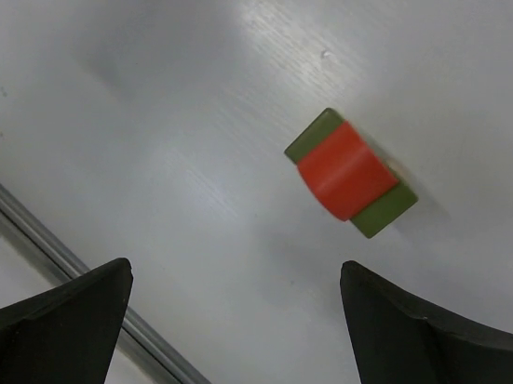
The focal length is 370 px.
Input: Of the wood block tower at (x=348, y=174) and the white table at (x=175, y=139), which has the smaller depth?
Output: The wood block tower
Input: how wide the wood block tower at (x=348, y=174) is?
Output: Approximately 1.2in
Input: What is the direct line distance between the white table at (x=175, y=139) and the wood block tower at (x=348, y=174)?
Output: Approximately 6.9in
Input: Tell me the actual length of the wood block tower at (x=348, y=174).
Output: Approximately 2.3in
